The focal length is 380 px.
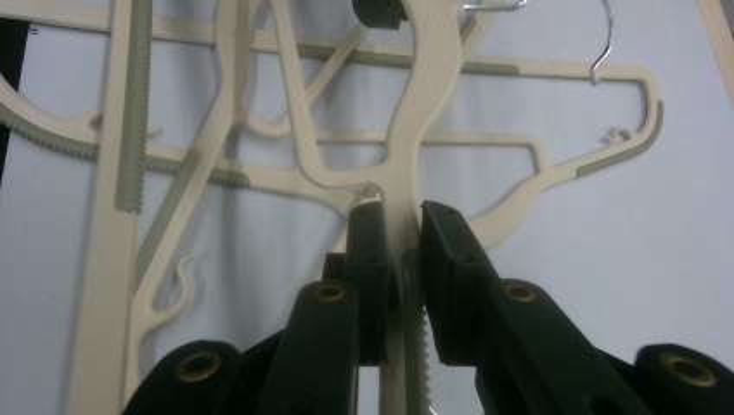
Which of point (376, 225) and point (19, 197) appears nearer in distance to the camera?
point (376, 225)

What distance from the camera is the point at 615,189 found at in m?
0.258

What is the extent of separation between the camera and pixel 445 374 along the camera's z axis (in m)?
0.184

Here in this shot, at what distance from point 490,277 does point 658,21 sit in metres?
0.392

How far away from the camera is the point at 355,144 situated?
0.200 m

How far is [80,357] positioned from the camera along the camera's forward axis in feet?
0.417

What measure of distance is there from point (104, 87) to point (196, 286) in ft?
0.319

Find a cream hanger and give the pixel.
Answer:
(424, 95)

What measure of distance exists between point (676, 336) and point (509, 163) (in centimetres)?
15.6

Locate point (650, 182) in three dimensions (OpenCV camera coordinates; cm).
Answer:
(20.6, -1.8, 27.1)

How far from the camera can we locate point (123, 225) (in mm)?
149

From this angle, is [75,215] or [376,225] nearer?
[376,225]

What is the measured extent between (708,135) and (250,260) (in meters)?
0.373

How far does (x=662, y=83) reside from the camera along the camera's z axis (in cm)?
30.8

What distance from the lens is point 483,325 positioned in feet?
0.230

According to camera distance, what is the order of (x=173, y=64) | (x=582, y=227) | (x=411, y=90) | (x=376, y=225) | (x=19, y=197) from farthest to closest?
(x=582, y=227)
(x=173, y=64)
(x=19, y=197)
(x=411, y=90)
(x=376, y=225)

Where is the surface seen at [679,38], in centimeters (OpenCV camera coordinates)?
(28.0, -15.1, 33.4)

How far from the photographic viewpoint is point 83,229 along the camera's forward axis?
0.481ft
